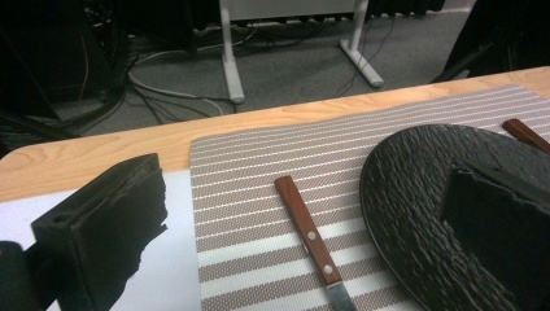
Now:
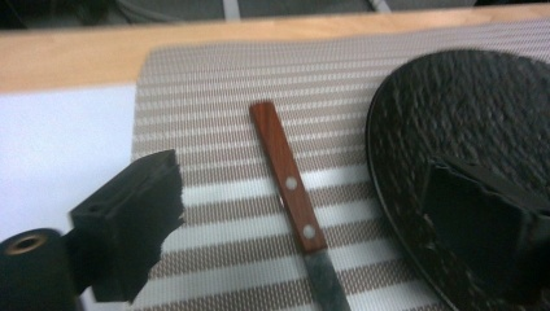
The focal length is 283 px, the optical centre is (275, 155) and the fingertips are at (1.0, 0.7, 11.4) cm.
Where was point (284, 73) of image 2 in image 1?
[296, 151]
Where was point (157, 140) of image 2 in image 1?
[211, 212]
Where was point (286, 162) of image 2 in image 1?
[305, 219]
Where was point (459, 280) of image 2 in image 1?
[436, 295]
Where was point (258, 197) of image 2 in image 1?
[288, 247]
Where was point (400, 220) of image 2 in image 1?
[390, 256]
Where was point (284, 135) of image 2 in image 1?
[302, 199]
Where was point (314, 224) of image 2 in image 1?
[331, 263]
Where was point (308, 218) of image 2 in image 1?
[326, 259]
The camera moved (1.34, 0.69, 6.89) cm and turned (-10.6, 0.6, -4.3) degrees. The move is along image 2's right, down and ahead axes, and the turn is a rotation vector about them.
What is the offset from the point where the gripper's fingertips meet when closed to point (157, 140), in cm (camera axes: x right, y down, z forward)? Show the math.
In image 1: (211, 212)
Lens distortion: small
Without the rotation = (211, 212) rotated by (10.6, -0.6, 4.3) degrees = (207, 154)
Disparity in x = 207 - 157 = 50 px
Pixels from centre = 207 - 275 = -68 px
Depth = (focal length × move right - pixels from centre × move ahead) / disparity = (283 × 1.34 - (-68) × 6.89) / 50 = (379.22 - (-468.52)) / 50 = 847.74 / 50 = 17.0 cm
Right of the camera = (x - centre x) × depth / focal length = (157 - 275) × 17.0 / 283 = -7.1 cm
Down from the camera = (y - centre y) × depth / focal length = (140 - 155) × 17.0 / 283 = -0.9 cm
Offset = (right, down, depth) - fingertips = (-7.1, -0.9, 17.0) - (1.0, 0.7, 11.4) = (-8.1, -1.6, 5.6) cm
Between the fingers? no
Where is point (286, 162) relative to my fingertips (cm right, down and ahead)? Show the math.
In image 1: (305, 219)
Lens distortion: small, but the point shifts too little to triangulate reliably
Estimated depth ≈ 15.8 cm
Right of the camera = (x - centre x) × depth / focal length = (286 - 275) × 15.8 / 283 = 0.6 cm
Down from the camera = (y - centre y) × depth / focal length = (162 - 155) × 15.8 / 283 = 0.4 cm
Offset = (right, down, depth) - fingertips = (0.6, 0.4, 15.8) - (1.0, 0.7, 11.4) = (-0.4, -0.3, 4.4) cm
Between the fingers? no
